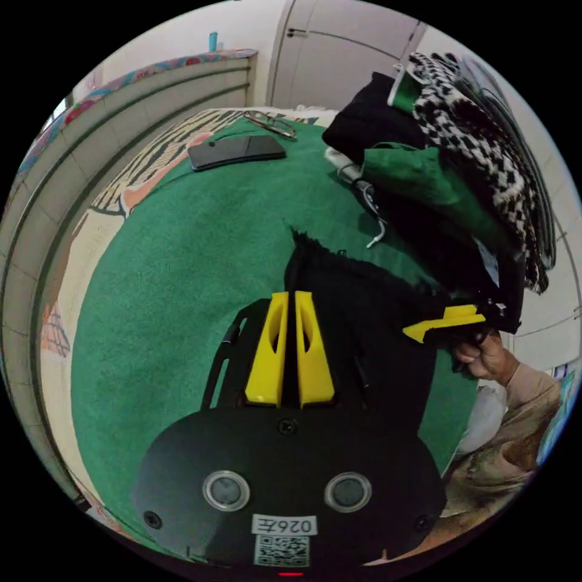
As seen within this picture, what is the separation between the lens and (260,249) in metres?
0.23

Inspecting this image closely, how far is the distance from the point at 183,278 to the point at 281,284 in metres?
0.13

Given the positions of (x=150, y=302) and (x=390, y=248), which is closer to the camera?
(x=150, y=302)

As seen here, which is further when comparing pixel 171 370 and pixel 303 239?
pixel 303 239

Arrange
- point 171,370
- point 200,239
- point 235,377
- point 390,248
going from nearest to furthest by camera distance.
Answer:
1. point 235,377
2. point 171,370
3. point 200,239
4. point 390,248

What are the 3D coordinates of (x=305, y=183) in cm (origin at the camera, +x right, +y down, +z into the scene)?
(2.2, -21.2, 28.2)

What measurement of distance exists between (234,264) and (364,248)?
207 mm

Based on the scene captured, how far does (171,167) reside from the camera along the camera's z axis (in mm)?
244

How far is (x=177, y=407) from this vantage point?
0.520 ft

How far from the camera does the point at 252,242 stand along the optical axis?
0.23 m

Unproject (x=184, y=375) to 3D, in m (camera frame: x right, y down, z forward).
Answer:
(-0.135, 0.099, 0.172)

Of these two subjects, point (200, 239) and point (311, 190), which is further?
point (311, 190)

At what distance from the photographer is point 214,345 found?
0.609 ft

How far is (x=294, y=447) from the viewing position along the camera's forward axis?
0.130 feet

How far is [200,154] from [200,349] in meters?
0.37

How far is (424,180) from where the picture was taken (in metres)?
0.14

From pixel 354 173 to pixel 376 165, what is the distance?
0.15m

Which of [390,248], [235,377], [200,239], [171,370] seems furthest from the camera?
[390,248]

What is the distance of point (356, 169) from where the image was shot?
26.8 centimetres

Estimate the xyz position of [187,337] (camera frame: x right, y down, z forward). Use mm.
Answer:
(-132, 52, 184)

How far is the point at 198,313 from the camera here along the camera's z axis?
7.65 inches

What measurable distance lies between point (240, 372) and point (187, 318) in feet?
0.54

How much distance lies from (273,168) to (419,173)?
26.0 cm
